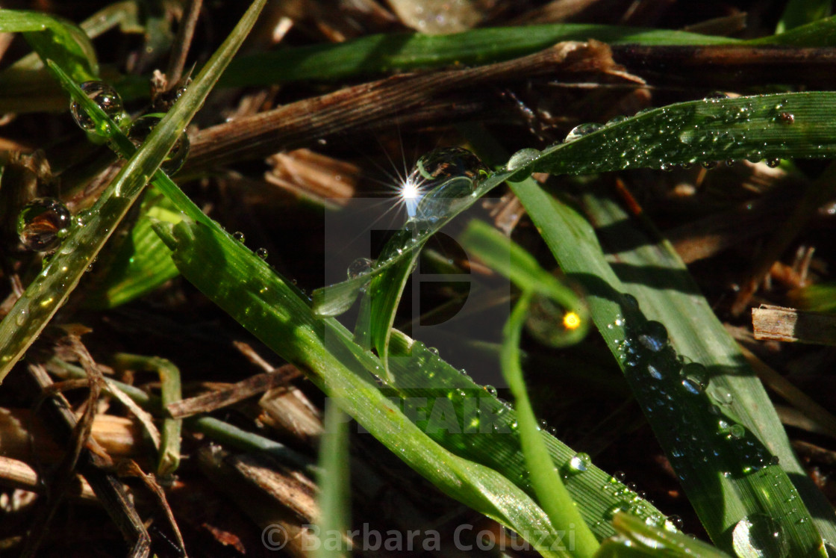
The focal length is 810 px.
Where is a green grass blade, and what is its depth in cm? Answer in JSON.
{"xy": [430, 53], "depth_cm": 5.4}
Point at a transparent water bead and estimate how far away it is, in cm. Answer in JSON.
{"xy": [444, 181], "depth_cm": 4.3}
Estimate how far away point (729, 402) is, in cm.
4.3
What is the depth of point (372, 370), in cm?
4.0
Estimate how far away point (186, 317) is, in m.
0.053
